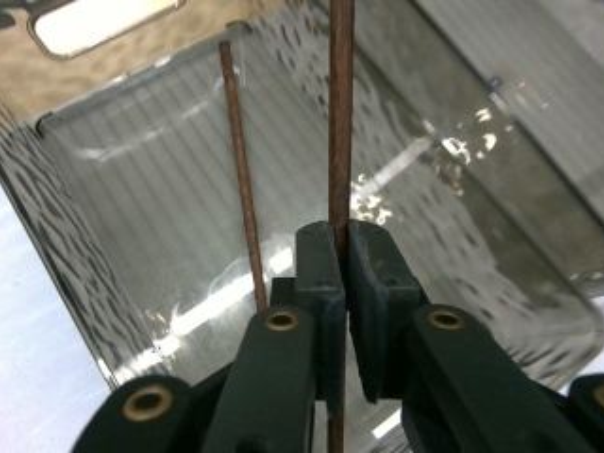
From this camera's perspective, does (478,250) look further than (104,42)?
No

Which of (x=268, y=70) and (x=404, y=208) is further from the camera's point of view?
(x=268, y=70)

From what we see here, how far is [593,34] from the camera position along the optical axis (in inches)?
10.58

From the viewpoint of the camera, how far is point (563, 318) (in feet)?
0.520

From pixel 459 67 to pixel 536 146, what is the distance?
0.049m

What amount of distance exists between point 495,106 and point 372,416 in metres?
0.155

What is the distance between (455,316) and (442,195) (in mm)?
125

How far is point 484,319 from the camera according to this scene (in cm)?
21.2

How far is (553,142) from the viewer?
255 millimetres

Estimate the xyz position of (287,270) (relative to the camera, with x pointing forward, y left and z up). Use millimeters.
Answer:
(219, 8, -24)

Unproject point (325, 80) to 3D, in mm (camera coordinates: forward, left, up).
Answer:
(223, -13, 80)

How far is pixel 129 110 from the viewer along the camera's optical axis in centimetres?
24.9

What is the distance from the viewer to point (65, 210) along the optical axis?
0.668 ft

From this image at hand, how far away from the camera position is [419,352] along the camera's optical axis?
0.215 ft

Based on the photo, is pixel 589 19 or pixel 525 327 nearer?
pixel 525 327

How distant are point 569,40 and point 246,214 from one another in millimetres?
255

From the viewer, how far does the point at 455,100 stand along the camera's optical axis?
19.6 centimetres
